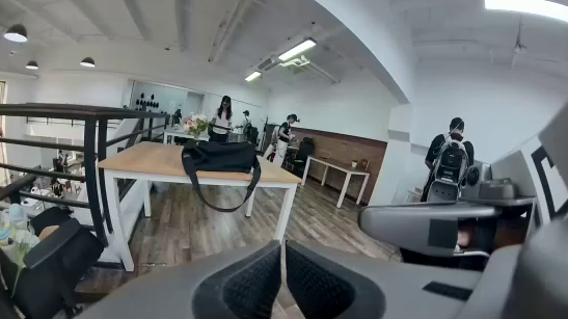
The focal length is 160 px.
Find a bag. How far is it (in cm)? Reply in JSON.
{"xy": [199, 155], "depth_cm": 75.9}
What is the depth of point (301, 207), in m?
2.44
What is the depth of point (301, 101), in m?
4.65
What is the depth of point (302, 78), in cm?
459.0
